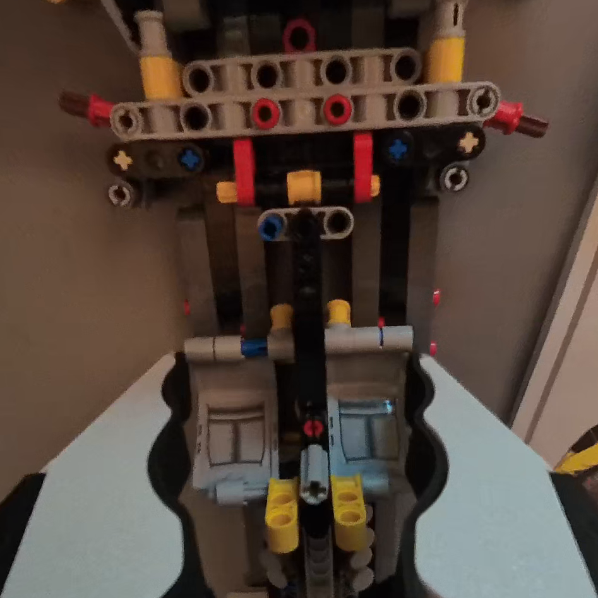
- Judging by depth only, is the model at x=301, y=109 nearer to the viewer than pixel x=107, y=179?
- yes
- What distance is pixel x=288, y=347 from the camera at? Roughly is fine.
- 5 in
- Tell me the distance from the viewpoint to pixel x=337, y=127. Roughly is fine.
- 5 in
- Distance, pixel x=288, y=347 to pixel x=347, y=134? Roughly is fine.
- 2 in
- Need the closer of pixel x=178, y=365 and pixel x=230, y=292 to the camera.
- pixel x=178, y=365
